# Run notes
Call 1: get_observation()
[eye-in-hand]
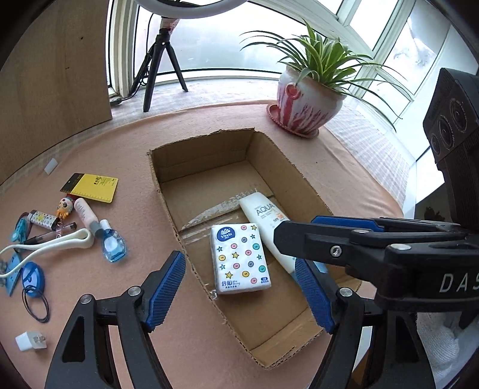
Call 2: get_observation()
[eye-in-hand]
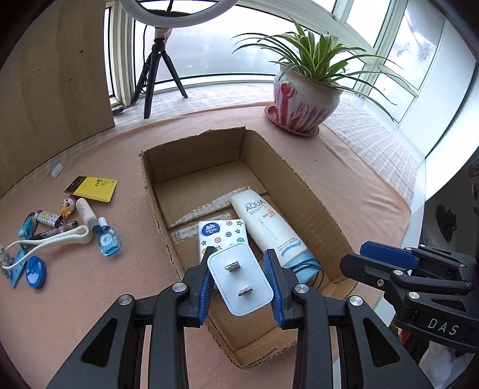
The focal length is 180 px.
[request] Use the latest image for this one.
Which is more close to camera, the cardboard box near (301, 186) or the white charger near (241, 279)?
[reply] the white charger
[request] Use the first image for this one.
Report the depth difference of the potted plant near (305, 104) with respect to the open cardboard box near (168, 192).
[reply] approximately 89 mm
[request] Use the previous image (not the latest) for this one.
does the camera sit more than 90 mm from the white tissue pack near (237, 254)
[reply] yes
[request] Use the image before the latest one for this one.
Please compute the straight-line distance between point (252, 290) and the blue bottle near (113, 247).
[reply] approximately 164 mm
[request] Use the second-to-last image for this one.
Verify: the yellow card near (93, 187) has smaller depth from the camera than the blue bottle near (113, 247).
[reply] no
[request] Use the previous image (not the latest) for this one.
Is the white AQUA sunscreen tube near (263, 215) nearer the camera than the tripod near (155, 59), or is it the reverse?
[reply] the white AQUA sunscreen tube
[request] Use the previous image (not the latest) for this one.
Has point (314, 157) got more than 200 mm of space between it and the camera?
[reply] yes
